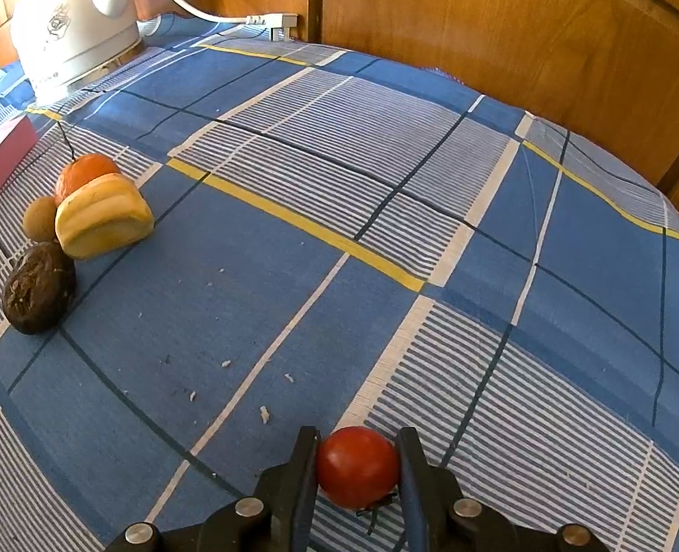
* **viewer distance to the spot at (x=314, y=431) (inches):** 4.2
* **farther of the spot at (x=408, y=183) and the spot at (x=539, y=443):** spot at (x=408, y=183)
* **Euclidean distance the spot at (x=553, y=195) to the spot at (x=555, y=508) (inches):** 7.0
